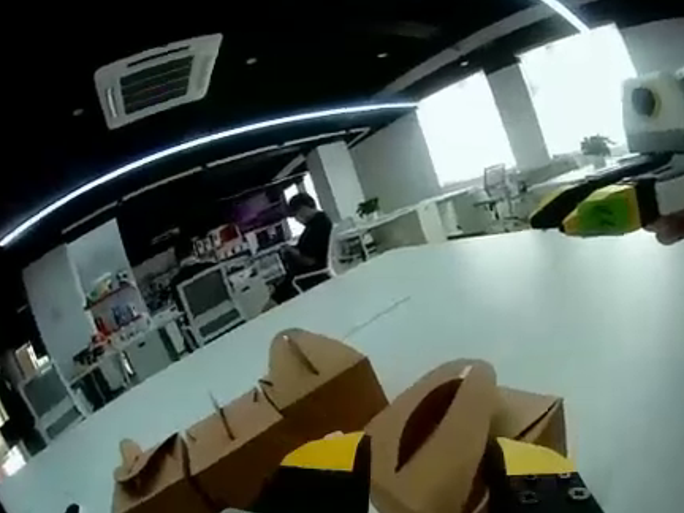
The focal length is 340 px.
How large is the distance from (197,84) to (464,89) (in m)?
3.752

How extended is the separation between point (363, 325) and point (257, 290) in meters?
2.653

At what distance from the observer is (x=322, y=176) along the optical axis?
5.938 meters

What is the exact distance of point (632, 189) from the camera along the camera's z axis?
5.51 inches

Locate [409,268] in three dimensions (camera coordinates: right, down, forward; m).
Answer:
(0.200, 0.035, 0.980)

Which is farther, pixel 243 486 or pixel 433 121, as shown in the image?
pixel 433 121

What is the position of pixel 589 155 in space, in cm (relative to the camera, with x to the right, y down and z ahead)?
(211.6, -97.1, 227.1)

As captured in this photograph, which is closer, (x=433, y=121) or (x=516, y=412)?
(x=516, y=412)

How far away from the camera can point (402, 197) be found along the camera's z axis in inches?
224.81

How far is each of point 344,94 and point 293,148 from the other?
169.4cm

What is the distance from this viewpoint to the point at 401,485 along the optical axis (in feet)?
0.433

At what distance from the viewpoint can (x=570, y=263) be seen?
1.668ft

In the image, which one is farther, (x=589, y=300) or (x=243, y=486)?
(x=589, y=300)

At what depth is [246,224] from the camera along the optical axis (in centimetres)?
335.7

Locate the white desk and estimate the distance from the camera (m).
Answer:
(586, 338), 0.289 m

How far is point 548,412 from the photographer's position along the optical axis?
138 millimetres

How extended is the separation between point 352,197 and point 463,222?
222.9 cm

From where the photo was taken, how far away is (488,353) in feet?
1.174
